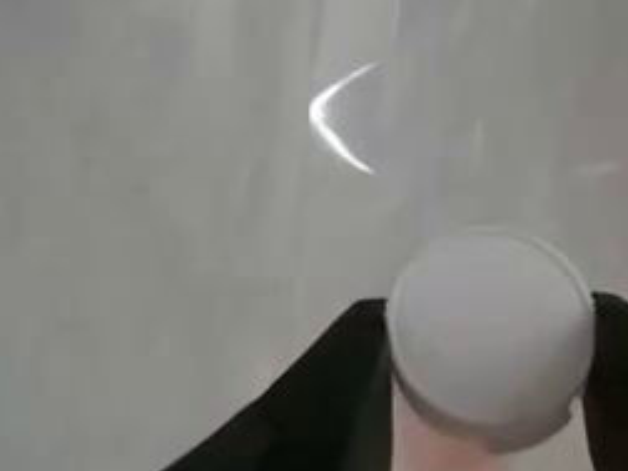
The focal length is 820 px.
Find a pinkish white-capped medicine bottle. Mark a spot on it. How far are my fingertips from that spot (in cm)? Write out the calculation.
Where the fingertips would meet: pixel (501, 344), depth ≈ 10.9 cm
Pinkish white-capped medicine bottle: pixel (487, 345), depth ≈ 9.7 cm
Ahead = object depth − fingertip depth = 9.7 − 10.9 = -1.2 cm
Right of the fingertips ≈ -0.3 cm
Down from the fingertips ≈ -0.2 cm
Straight-line distance = √(ahead² + right² + down²) = √((-1.2)² + (-0.3)² + (-0.2)²) = 1.3 cm
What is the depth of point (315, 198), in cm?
20.4
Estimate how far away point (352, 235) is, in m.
0.20
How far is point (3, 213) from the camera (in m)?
0.20
